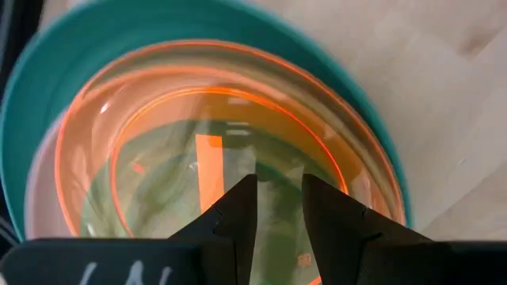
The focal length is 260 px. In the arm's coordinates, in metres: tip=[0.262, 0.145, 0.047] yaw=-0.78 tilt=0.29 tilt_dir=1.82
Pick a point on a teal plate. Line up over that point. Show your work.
Teal plate: pixel (109, 27)
Spot straight below the gripper: (287, 172)
Offset right in the image: about -0.092 m
Offset up in the image: about 0.075 m
Image right, in the arm's axes = (cos(yaw), sin(yaw)) = (cos(-0.78), sin(-0.78)) = (0.711, -0.703)
Image up, in the arm's axes = (-sin(yaw), cos(yaw)) = (0.703, 0.711)
Move = offset right * image right + offset up * image up = -0.092 * (0.711, -0.703) + 0.075 * (0.703, 0.711) = (-0.013, 0.118) m
Target = tip + move = (0.262, 0.145) + (-0.013, 0.118) = (0.249, 0.263) m
Distance to move = sqrt((-0.013)^2 + 0.118^2) = 0.119 m
Already lined up (within 0.02 m)? 0.119 >= 0.02, so no
